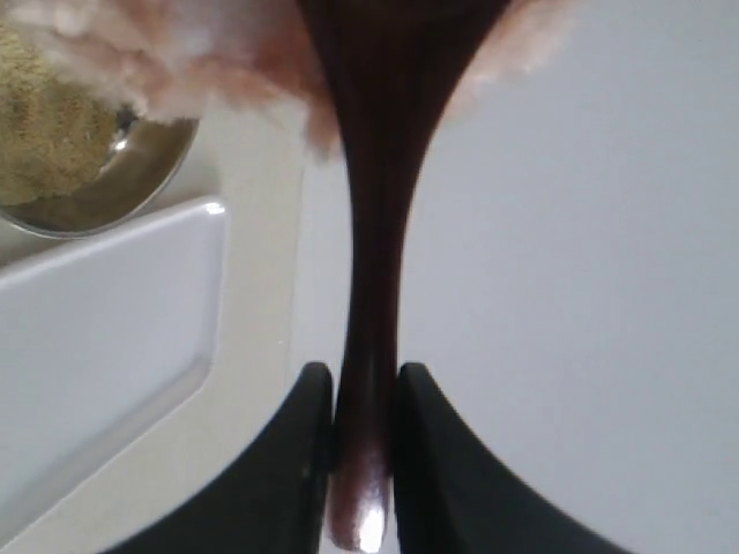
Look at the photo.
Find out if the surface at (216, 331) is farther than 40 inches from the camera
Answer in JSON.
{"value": false}
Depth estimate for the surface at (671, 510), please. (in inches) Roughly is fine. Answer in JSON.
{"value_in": 21}
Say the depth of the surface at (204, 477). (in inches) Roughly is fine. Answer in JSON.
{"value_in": 24}
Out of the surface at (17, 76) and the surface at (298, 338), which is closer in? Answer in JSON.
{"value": "surface at (17, 76)"}
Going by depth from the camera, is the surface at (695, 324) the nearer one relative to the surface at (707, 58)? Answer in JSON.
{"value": false}
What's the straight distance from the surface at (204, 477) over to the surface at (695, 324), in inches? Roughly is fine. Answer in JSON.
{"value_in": 20}
